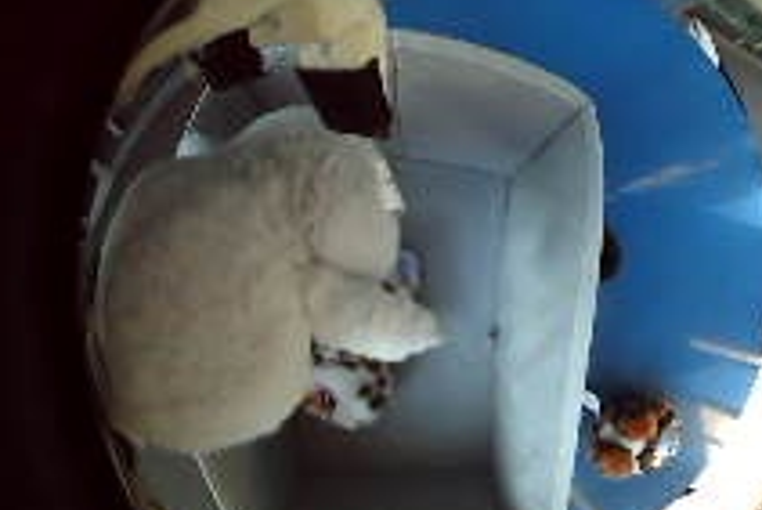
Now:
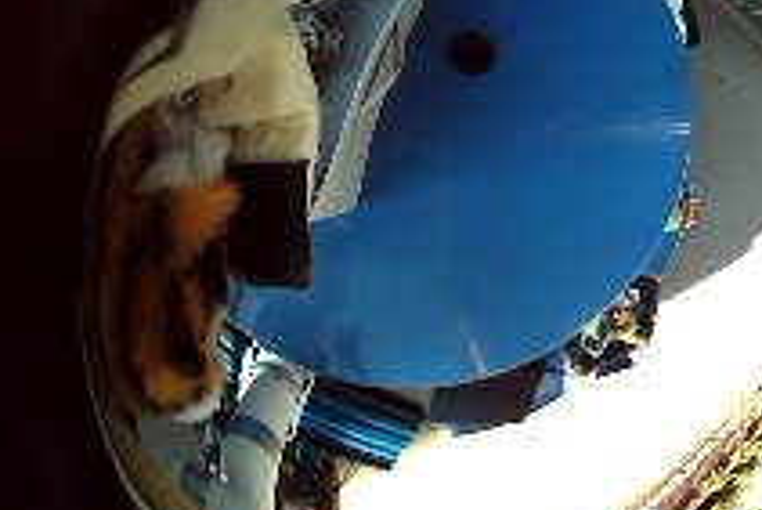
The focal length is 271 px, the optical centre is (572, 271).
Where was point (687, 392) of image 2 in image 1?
[761, 443]
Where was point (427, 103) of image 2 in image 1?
hidden
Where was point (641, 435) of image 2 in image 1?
[720, 496]
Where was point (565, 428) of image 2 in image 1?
out of view
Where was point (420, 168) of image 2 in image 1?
hidden
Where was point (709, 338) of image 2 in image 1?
out of view
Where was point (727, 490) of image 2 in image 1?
out of view
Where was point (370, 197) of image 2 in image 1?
hidden
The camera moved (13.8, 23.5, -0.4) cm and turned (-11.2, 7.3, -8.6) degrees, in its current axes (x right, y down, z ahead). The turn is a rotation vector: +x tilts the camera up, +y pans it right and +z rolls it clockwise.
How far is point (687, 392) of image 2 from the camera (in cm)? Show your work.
Match in image 1: (761, 443)
Lens distortion: too large to triangulate
Estimated depth: about 267.0 cm
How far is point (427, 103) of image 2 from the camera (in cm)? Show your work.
Match in image 1: hidden, so can't triangulate
Estimated depth: about 30.7 cm
